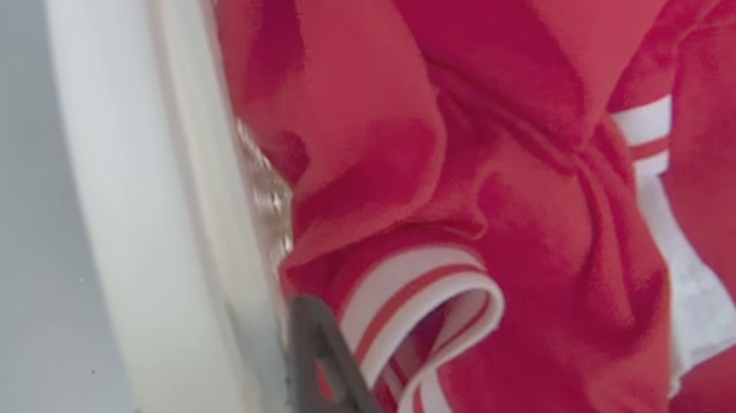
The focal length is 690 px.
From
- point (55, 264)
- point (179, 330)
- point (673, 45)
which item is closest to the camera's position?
point (179, 330)

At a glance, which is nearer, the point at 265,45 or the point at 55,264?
the point at 265,45

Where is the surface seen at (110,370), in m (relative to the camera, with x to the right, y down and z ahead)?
(-0.084, 0.054, 0.215)

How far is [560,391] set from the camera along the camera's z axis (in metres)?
0.15

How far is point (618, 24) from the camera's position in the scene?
5.38 inches

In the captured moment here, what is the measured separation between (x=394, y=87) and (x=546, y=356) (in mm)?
70

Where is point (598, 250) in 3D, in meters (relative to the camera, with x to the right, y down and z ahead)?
(0.048, 0.009, 0.153)

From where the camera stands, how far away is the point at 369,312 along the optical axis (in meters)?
0.12

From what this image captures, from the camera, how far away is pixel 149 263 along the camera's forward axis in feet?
0.20

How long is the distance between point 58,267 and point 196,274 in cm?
17.2

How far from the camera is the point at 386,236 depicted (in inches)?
5.03

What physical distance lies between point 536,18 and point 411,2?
2.4 cm

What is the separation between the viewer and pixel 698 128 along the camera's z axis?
0.16 m

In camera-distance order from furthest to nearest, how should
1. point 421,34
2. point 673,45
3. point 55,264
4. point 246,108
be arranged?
1. point 55,264
2. point 673,45
3. point 421,34
4. point 246,108

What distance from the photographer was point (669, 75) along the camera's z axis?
0.16m

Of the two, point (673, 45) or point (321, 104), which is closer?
point (321, 104)

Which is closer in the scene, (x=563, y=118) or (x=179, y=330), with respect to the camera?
(x=179, y=330)

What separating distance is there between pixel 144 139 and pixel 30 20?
17.9cm

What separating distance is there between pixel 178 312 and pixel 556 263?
0.10 m

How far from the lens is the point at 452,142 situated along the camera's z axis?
13.3 centimetres

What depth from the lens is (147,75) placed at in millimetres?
60

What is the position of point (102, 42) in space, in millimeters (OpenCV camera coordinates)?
(-24, -15, 60)
